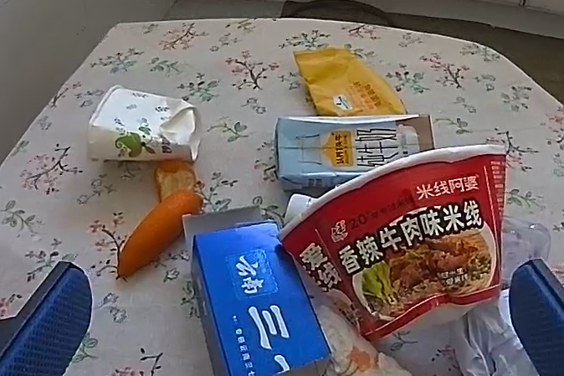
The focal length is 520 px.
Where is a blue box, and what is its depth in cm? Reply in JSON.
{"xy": [268, 347], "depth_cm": 25.9}
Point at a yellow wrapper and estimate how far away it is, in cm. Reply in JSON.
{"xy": [342, 86], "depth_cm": 46.4}
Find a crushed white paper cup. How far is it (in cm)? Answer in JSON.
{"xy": [133, 124], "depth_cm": 39.7}
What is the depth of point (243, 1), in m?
1.178
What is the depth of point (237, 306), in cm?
27.8
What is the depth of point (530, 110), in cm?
49.4
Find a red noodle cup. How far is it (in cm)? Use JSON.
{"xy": [407, 241], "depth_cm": 26.8}
